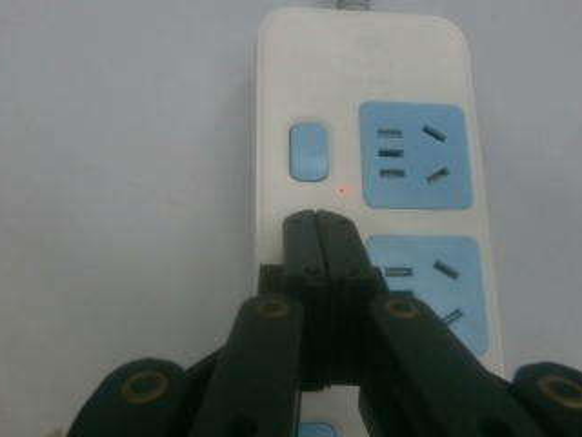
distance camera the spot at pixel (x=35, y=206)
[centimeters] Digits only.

13.4

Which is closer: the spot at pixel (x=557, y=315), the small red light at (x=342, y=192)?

small red light at (x=342, y=192)

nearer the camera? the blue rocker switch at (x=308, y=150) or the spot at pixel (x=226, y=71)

blue rocker switch at (x=308, y=150)

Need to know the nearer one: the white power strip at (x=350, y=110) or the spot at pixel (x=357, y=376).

spot at pixel (x=357, y=376)

